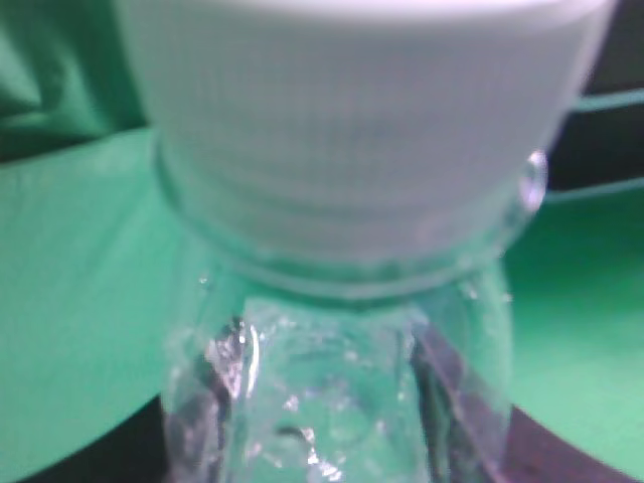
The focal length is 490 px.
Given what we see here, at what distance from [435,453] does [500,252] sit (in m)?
0.364

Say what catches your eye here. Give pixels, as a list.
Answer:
- white ribbed cap (362, 111)
- water bottle (342, 382)

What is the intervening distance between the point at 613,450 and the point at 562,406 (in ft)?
0.115

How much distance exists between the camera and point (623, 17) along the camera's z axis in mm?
347

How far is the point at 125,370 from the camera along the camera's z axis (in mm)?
355

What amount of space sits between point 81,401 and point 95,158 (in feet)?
0.969

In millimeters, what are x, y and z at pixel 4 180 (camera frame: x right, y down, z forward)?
(-335, -47, 527)

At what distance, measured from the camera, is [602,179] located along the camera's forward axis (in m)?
0.455

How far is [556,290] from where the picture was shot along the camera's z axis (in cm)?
38.5

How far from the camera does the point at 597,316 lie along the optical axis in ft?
1.201

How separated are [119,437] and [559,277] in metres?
0.391

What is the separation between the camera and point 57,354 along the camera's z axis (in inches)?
14.50

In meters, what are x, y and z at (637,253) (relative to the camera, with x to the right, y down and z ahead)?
(0.258, 0.023, 0.408)

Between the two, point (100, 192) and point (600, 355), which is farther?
point (100, 192)

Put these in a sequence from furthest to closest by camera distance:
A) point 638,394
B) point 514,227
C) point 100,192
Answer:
1. point 100,192
2. point 514,227
3. point 638,394

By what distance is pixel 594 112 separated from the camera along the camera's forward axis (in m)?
0.399

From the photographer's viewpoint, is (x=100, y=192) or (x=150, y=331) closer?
(x=150, y=331)

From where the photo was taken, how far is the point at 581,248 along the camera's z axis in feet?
1.364
